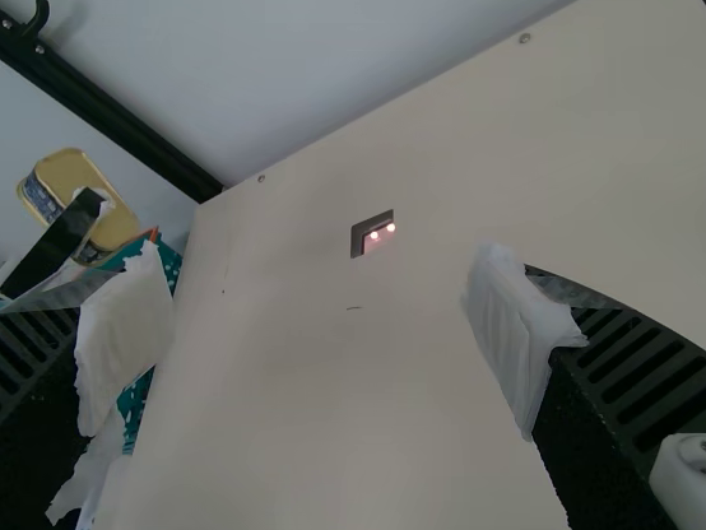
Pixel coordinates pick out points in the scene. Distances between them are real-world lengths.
Tell me how far it is between pixel [348, 399] and pixel [558, 50]. 455 mm
in the picture how much farther away pixel [348, 399] is than pixel [674, 263] 120 mm
Depth of pixel [558, 50] from the viewer? 573 mm
Tell me the distance from the viewpoint to pixel [247, 71]. 744 mm
Could you estimate how far pixel [73, 10] is from the camera? 681 mm
Let me know whether pixel [177, 46] is farther from the camera than 1000 mm. no
Looking at this photo, what's the depth of pixel [511, 454]? 396 mm
Please determine how far apart pixel [73, 10] and pixel [177, 46] are. 140 mm
